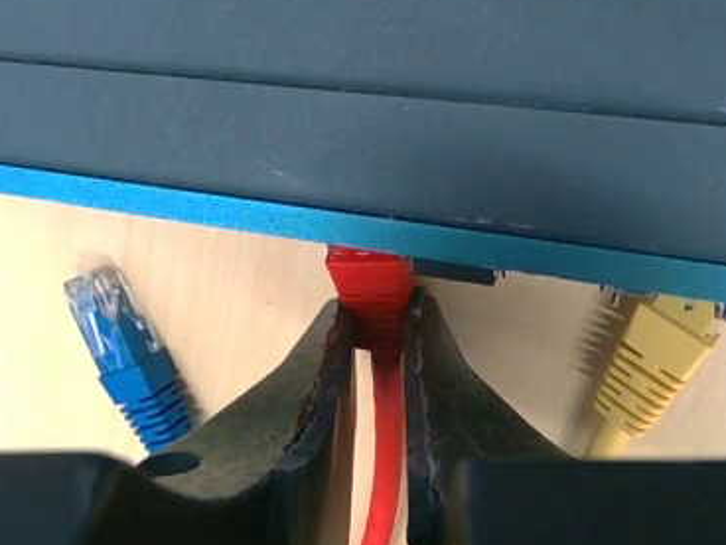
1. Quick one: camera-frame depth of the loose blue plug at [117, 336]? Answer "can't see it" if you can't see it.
~17.0 cm
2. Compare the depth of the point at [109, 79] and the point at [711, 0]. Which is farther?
The point at [109, 79]
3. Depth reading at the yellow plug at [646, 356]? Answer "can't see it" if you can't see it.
~12.4 cm
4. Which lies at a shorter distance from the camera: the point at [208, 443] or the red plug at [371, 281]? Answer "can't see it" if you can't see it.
The point at [208, 443]
